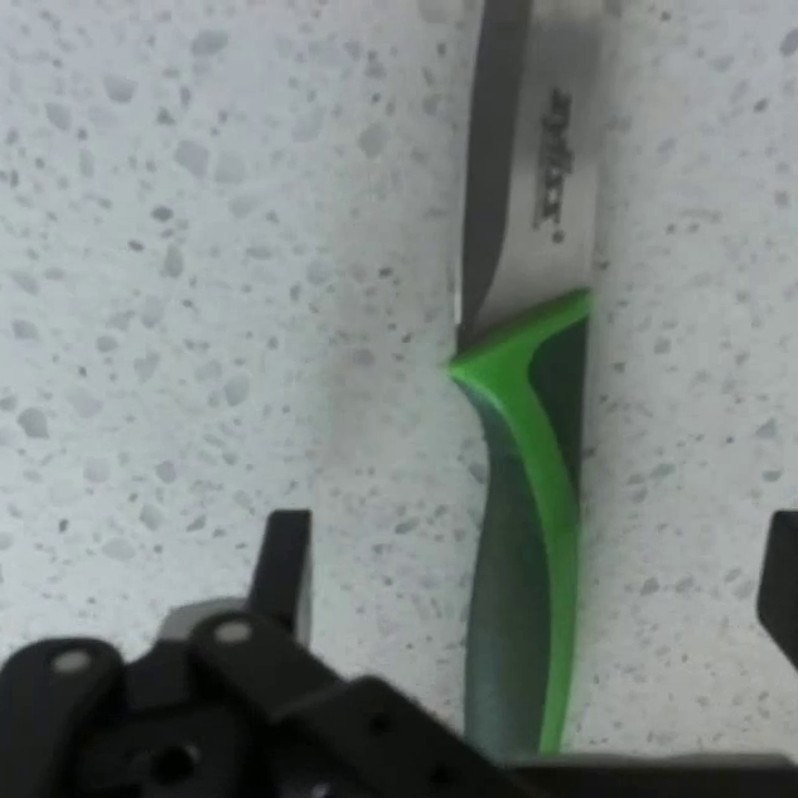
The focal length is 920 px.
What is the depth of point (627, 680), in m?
0.19
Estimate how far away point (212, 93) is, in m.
0.14
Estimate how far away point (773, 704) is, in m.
0.20
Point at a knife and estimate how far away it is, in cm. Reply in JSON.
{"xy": [532, 127], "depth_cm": 14.9}
